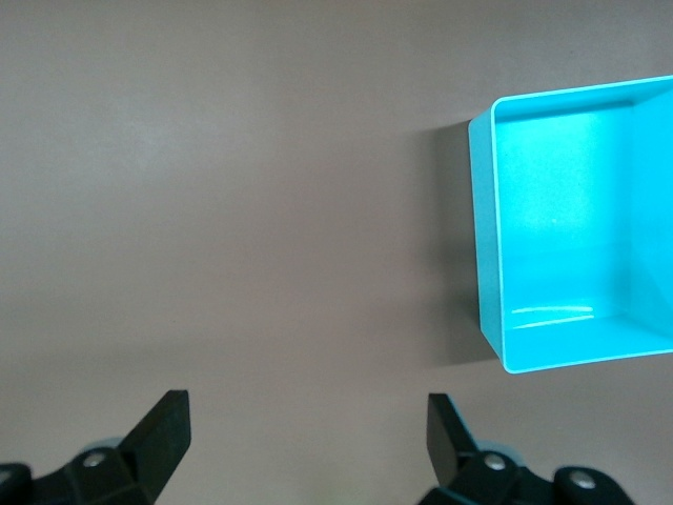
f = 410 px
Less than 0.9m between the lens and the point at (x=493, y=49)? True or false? true
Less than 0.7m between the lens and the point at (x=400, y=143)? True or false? true
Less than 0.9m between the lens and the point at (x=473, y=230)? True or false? true
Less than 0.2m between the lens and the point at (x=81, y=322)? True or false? false
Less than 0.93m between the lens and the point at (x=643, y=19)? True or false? true
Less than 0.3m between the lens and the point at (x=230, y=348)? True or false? false
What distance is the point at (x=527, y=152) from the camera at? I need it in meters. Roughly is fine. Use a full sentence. From where the picture was taken, the point at (x=527, y=152) is about 0.53m away.
